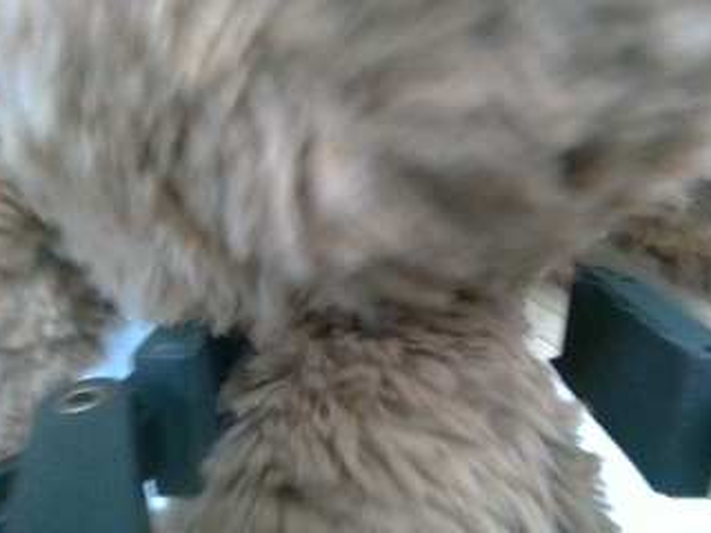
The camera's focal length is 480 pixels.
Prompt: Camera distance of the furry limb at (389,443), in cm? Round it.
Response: 7 cm, roughly.

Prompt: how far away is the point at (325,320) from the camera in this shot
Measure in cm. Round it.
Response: I'd say 8 cm.

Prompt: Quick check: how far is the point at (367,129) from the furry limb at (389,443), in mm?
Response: I'd say 45 mm.

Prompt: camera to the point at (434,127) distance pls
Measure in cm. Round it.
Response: Its depth is about 7 cm.

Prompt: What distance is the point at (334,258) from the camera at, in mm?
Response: Maybe 72 mm.

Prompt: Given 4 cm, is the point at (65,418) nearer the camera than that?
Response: no

